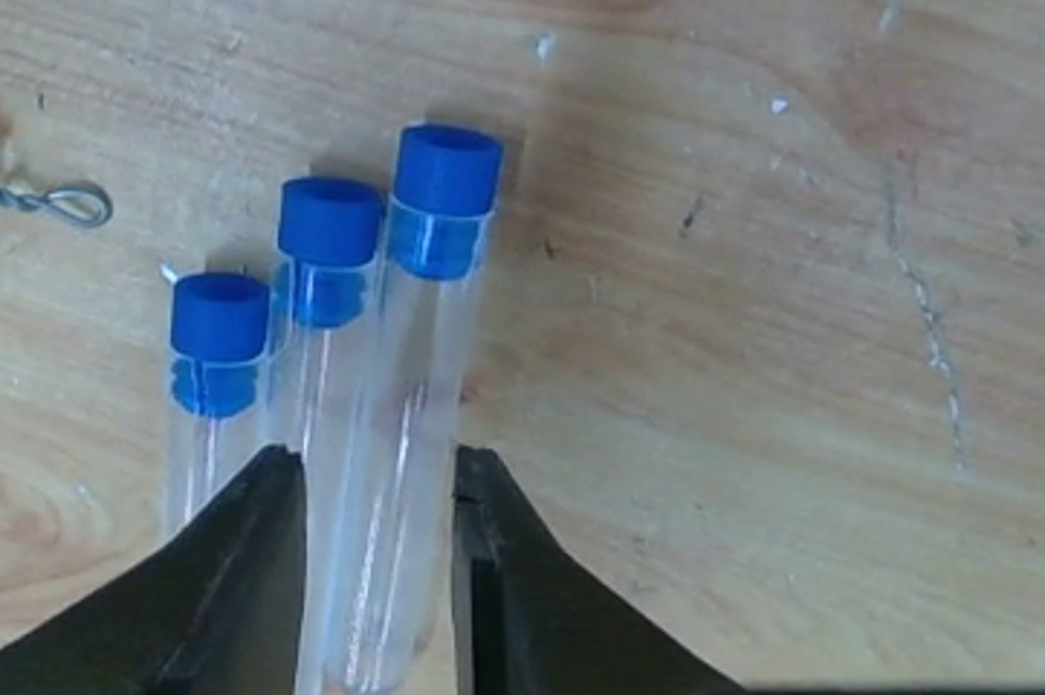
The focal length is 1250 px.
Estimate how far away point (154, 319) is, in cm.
17.3
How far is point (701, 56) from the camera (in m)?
0.15
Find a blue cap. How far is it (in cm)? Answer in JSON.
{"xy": [453, 154], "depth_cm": 14.9}
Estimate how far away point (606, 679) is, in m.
0.08
